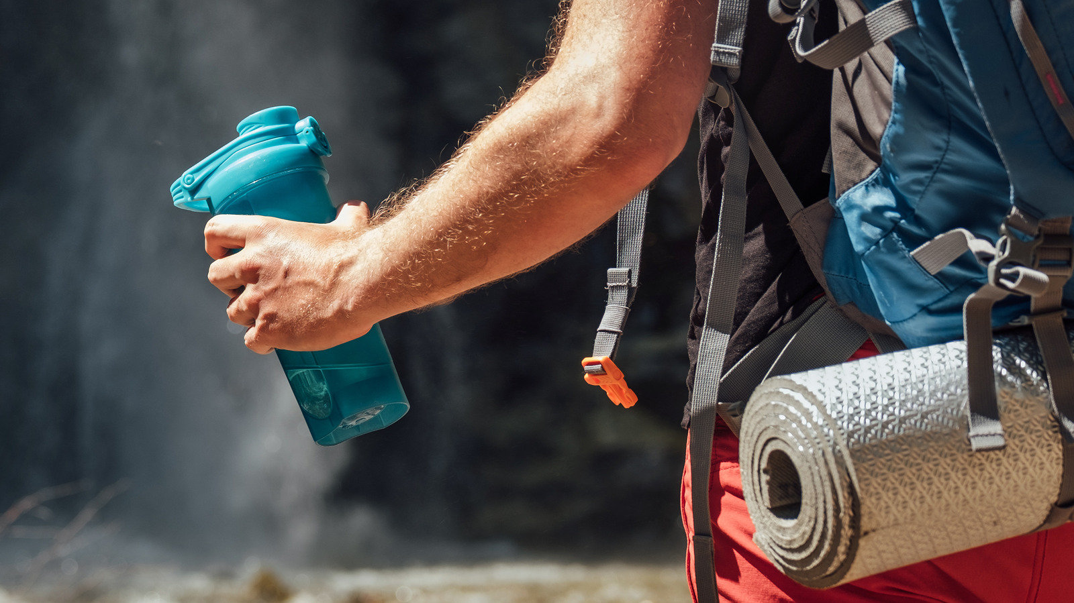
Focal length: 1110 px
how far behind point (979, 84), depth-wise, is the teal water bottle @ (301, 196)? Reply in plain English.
Along the optical axis, the teal water bottle @ (301, 196) is offset behind point (979, 84) by 9.8 in.

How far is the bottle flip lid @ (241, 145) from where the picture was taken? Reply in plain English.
From the viewpoint of this photo, the bottle flip lid @ (241, 145) is 28.0 in away.

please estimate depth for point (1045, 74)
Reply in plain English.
The z-distance from the camera to point (1045, 74) is 17.6 in.

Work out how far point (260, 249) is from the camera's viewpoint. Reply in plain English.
Point (260, 249) lies at roughly 25.5 in from the camera.

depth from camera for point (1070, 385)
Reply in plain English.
Point (1070, 385) has a depth from the camera of 18.5 in.

